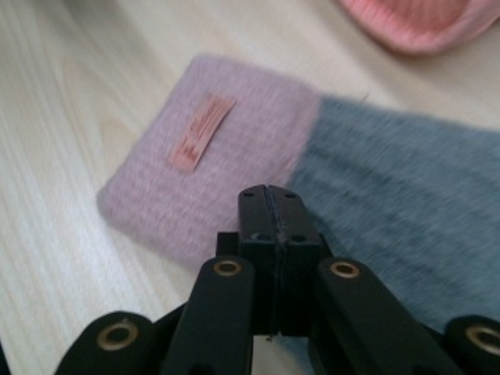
Length of the small orange sewn-on label (longest side) (m)?
Answer:
0.036
what depth is the small orange sewn-on label at
Report lengths in m.
Answer:
0.137
